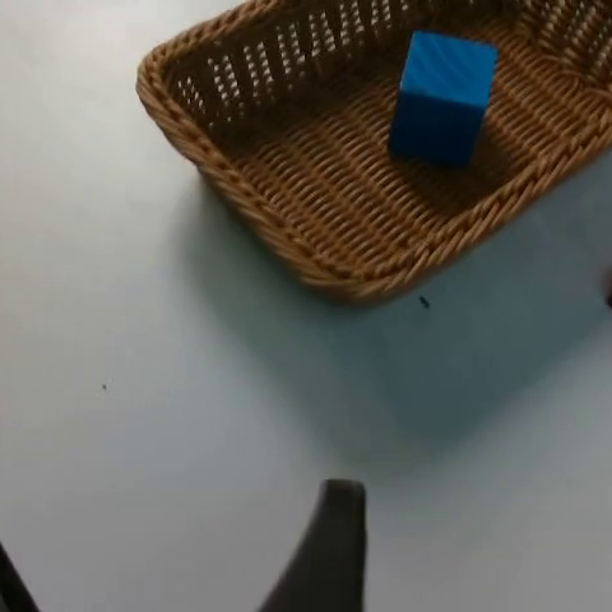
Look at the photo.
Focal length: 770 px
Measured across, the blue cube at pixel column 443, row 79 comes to 4.9 cm.
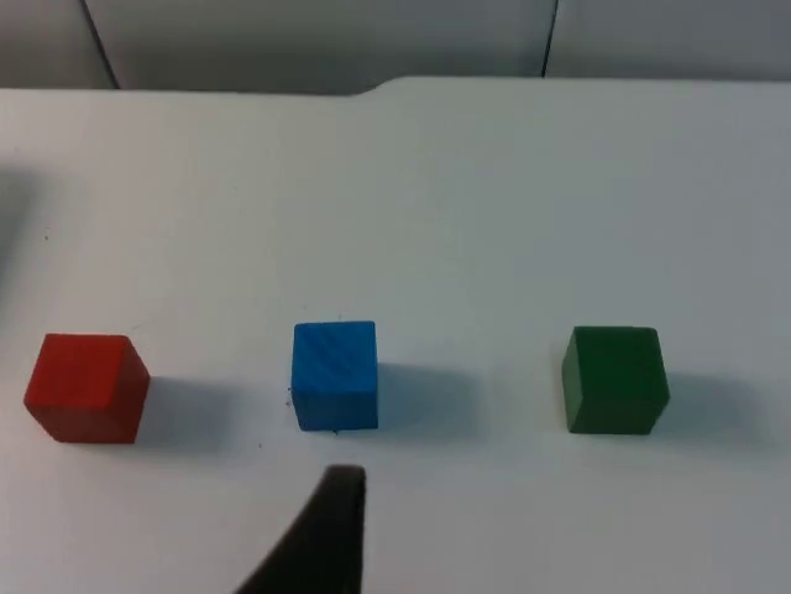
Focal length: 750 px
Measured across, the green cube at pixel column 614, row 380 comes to 6.6 cm.
